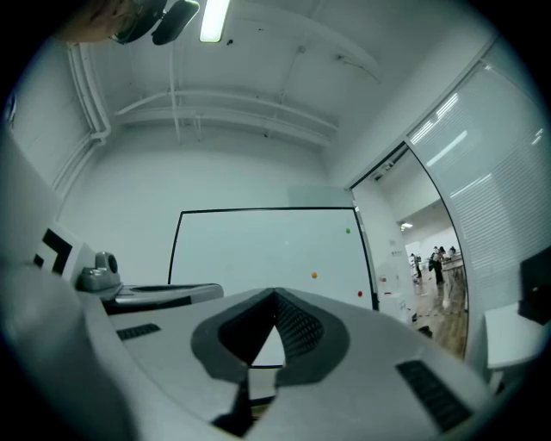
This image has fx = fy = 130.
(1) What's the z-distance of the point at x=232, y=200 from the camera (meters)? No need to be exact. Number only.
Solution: 1.32
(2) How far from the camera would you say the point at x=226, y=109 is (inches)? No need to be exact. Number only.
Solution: 54
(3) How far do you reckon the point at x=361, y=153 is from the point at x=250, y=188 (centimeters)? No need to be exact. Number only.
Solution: 148
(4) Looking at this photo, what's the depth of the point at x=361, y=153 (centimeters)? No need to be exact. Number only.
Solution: 141
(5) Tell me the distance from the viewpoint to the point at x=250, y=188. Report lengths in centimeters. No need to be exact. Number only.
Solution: 146
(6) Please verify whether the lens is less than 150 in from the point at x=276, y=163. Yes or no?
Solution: Yes
